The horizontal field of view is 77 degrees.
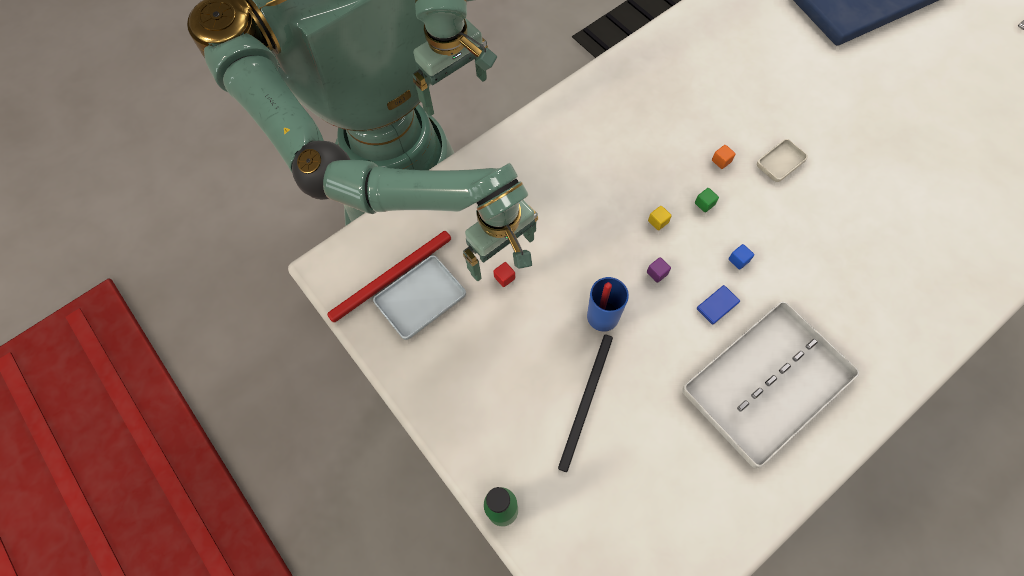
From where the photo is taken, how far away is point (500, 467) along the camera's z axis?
43.81 inches

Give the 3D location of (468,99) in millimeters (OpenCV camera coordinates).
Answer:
(-167, -722, 2489)

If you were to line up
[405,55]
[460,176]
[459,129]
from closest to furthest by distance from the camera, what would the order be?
[460,176] < [405,55] < [459,129]

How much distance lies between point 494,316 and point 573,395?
208mm

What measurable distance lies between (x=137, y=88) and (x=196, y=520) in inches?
66.82

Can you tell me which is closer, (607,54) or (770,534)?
(770,534)

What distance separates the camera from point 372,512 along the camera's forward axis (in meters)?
1.899

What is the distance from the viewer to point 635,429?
1.133m

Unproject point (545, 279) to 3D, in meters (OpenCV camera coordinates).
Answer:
(0.064, -0.016, 1.251)

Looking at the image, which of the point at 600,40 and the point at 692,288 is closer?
the point at 692,288

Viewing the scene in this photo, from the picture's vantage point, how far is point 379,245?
1.289 metres

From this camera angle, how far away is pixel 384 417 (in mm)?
2009

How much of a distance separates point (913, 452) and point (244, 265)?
7.228 ft

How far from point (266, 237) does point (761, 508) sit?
5.993 feet

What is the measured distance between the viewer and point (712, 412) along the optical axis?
1.138 meters

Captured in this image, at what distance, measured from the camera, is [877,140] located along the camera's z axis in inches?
53.47

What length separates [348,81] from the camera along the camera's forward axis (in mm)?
1285

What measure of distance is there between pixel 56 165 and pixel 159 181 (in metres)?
0.411

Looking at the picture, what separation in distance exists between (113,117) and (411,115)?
1.568 meters

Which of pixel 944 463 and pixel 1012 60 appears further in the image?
pixel 944 463

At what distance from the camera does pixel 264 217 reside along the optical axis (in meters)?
2.304

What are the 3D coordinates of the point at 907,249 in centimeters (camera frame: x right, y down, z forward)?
(76.4, -7.4, 125.7)

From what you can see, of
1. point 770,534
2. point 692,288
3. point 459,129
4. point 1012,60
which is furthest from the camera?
point 459,129
